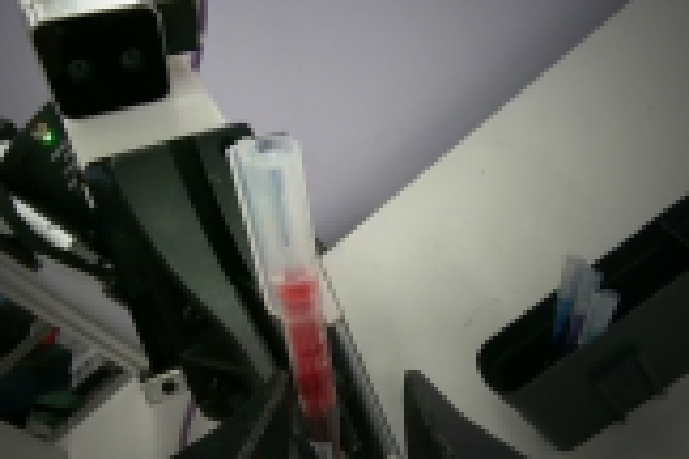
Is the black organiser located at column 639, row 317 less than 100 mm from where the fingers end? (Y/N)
N.

